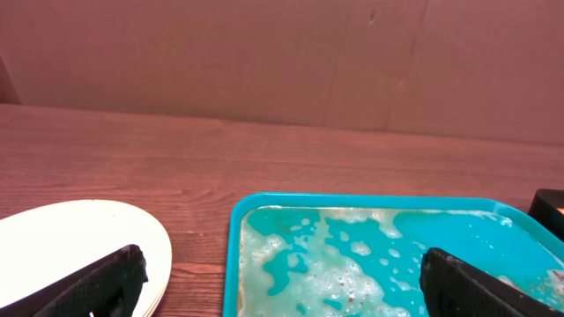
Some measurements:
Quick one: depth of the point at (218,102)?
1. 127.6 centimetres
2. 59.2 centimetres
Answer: 2. 59.2 centimetres
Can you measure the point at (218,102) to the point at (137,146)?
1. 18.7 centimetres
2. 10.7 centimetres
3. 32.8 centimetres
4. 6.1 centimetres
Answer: 1. 18.7 centimetres
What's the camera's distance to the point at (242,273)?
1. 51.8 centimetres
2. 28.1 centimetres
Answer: 2. 28.1 centimetres
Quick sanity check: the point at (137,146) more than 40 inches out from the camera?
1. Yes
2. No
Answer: 2. No
